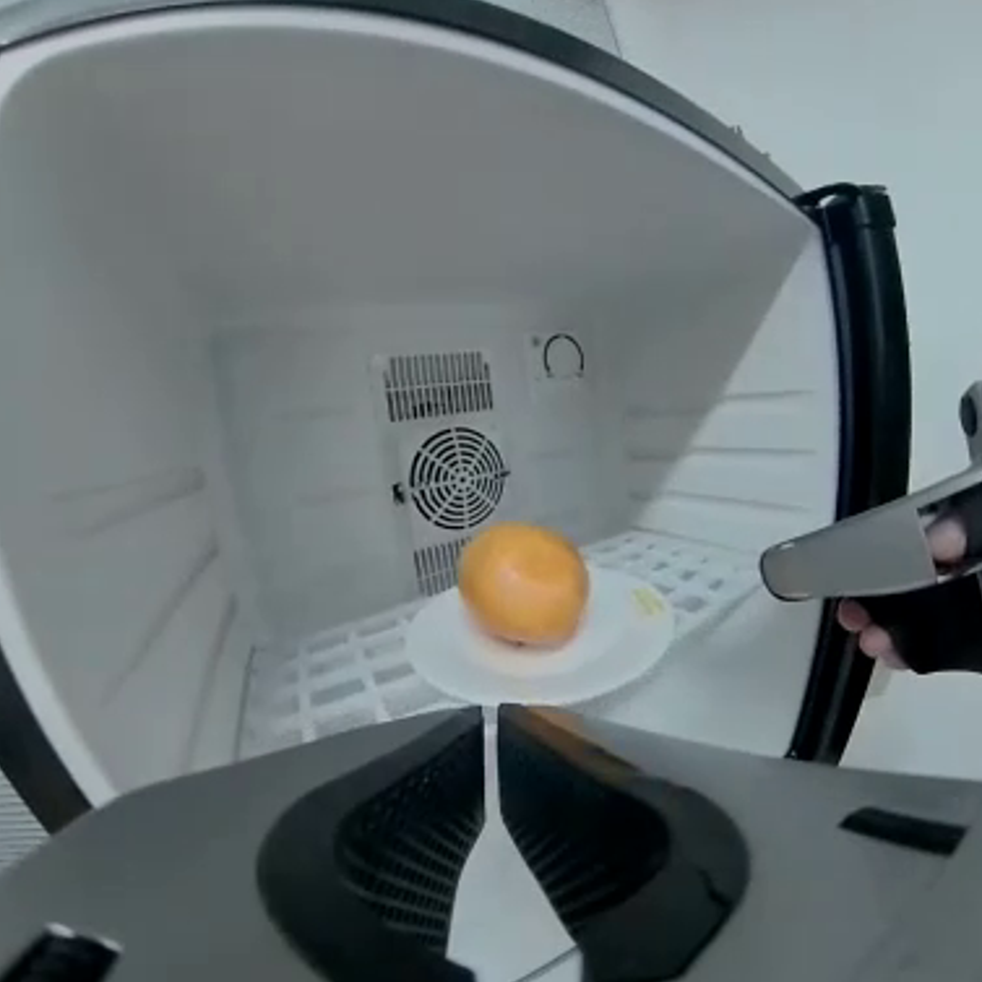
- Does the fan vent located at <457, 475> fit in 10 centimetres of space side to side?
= yep
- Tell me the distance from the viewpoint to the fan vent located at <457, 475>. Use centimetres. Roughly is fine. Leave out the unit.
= 30
